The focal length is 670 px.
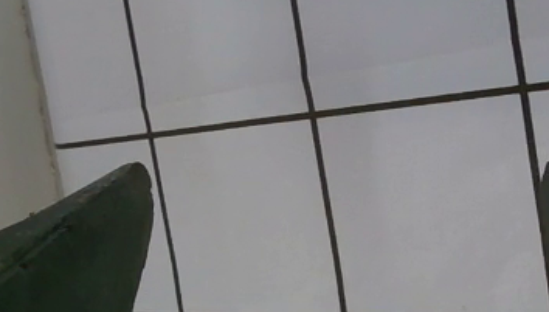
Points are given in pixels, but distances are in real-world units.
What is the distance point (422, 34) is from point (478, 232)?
74mm

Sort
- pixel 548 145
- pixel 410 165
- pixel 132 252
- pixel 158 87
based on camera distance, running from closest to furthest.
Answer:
pixel 132 252, pixel 548 145, pixel 410 165, pixel 158 87

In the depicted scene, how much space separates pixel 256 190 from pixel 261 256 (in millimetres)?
29

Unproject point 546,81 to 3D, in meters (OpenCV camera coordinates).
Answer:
(0.092, -0.025, 0.214)

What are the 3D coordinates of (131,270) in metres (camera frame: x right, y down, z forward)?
(-0.028, 0.022, 0.140)

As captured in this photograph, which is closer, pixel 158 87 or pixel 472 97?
pixel 472 97

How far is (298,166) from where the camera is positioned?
0.889 feet

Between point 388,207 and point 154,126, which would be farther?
point 154,126

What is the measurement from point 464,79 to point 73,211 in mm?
155

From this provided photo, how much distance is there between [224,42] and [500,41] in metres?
0.114

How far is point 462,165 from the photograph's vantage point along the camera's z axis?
0.235 metres

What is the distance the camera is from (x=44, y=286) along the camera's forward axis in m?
0.103

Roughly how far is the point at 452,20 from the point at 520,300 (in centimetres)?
10.3

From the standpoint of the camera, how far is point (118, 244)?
0.432 ft

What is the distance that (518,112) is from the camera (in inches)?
8.70

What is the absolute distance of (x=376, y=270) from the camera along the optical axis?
10.32 inches

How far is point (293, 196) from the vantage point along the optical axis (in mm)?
275

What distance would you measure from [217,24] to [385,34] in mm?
74

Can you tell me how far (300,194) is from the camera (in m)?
0.273

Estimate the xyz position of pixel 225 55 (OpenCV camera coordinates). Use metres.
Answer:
(-0.019, -0.042, 0.278)

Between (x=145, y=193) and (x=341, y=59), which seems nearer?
(x=145, y=193)

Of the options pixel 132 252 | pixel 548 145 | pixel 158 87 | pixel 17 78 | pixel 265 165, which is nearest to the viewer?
pixel 132 252

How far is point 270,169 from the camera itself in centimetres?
27.8
